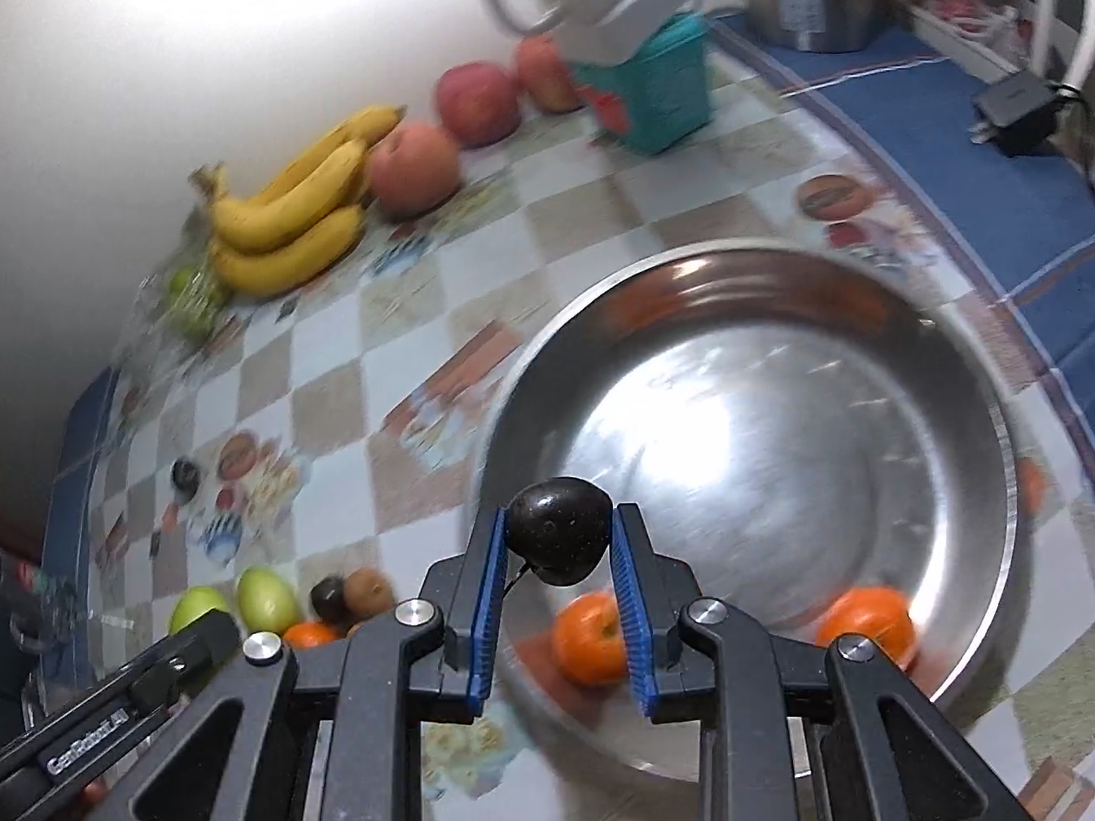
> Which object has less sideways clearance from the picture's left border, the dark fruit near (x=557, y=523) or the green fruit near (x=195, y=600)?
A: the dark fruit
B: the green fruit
B
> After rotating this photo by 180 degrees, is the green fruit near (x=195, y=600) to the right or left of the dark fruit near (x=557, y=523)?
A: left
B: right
B
